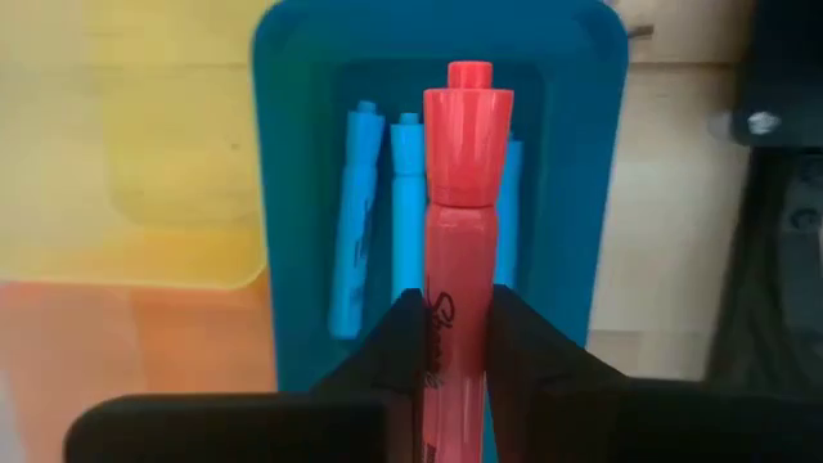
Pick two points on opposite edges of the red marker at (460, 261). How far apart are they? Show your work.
True size ≈ 1.6 cm
Endpoints: (425, 261), (496, 261)
Apparent size = 496 - 425 = 71 px
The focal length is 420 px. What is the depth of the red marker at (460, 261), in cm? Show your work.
Depth = focal length * true size / apparent size = 420 * 1.6 / 71 = 9.5 cm
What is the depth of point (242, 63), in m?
0.207
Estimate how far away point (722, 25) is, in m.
0.185
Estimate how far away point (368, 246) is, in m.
0.216
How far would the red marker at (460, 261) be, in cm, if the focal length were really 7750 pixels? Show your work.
Depth = focal length * true size / apparent size = 7750 * 1.6 / 71 = 174.6 cm
